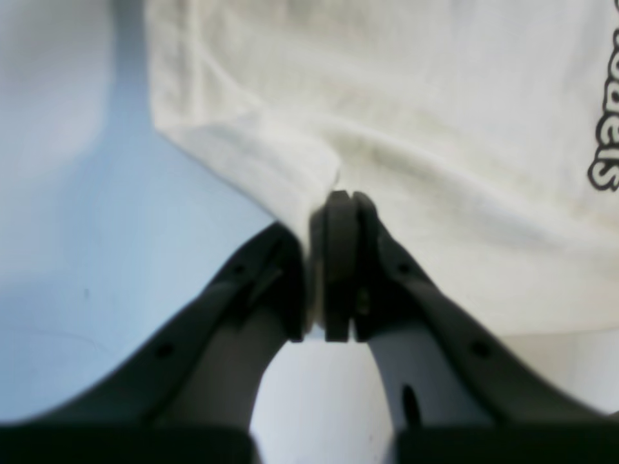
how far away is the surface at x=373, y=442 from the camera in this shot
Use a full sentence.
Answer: Along the camera's viewing axis, the surface at x=373, y=442 is 0.178 m out.
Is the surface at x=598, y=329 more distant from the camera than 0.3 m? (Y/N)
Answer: N.
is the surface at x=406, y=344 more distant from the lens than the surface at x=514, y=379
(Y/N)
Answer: Y.
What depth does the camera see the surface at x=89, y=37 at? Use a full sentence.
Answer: The distance between the lens and the surface at x=89, y=37 is 0.123 m.
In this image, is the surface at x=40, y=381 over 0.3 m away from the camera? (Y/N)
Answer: N.
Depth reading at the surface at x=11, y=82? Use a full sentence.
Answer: The estimated depth of the surface at x=11, y=82 from the camera is 0.122 m.
